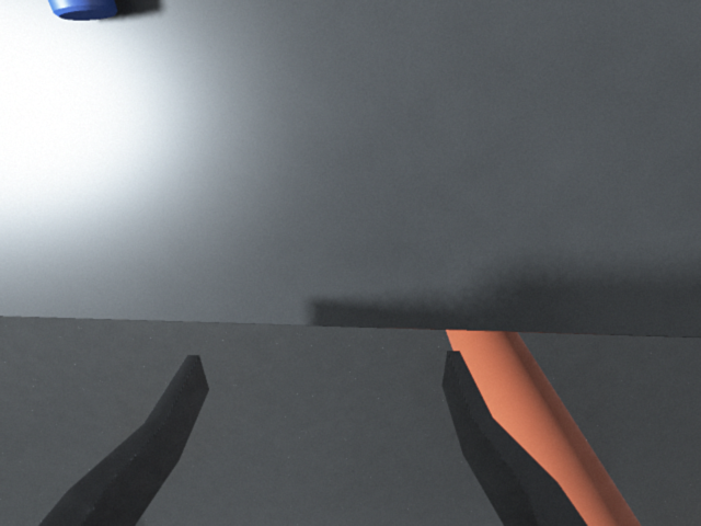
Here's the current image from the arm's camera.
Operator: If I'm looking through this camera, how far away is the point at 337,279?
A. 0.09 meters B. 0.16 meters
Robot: B.
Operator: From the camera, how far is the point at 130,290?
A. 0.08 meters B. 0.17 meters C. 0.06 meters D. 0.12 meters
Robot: B.
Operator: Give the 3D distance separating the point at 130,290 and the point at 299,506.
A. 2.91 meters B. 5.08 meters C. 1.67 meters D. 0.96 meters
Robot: C.
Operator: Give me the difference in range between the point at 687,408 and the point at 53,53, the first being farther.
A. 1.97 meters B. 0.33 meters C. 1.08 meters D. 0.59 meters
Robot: C.
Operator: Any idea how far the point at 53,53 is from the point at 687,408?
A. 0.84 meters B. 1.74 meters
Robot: B.
